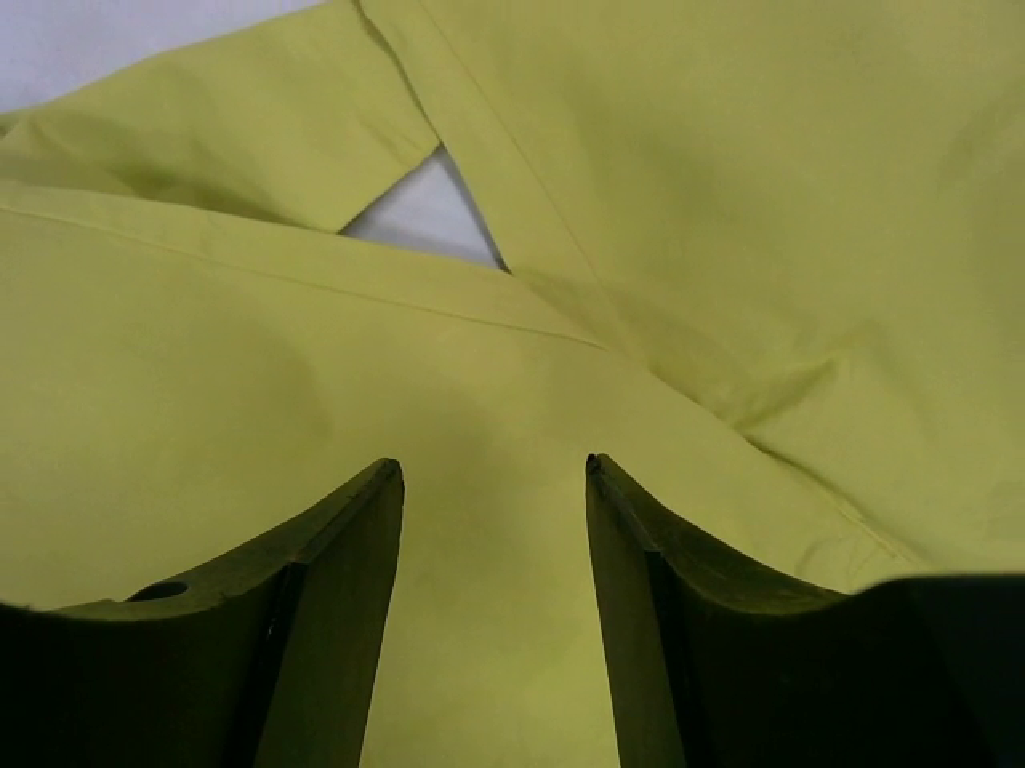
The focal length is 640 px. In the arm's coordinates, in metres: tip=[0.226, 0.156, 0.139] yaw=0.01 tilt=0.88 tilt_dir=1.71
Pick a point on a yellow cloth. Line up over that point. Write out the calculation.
Yellow cloth: pixel (748, 204)
Where the gripper would land: (545, 436)
Offset right in the image ~ 0.078 m
Offset up in the image ~ 0.087 m
Image right, in the arm's axes = (cos(yaw), sin(yaw)) = (cos(0.01), sin(0.01)) = (1.000, 0.010)
Image up, in the arm's axes = (-sin(yaw), cos(yaw)) = (-0.010, 1.000)
Move = offset right * image right + offset up * image up = 0.078 * (1.000, 0.010) + 0.087 * (-0.010, 1.000) = (0.077, 0.088) m
Goal = tip + move = (0.226, 0.156) + (0.077, 0.088) = (0.303, 0.244) m
Distance to move = sqrt(0.077**2 + 0.088**2) = 0.117 m
Lined up to begin with (within 0.02 m)? 0.117 >= 0.02, so no
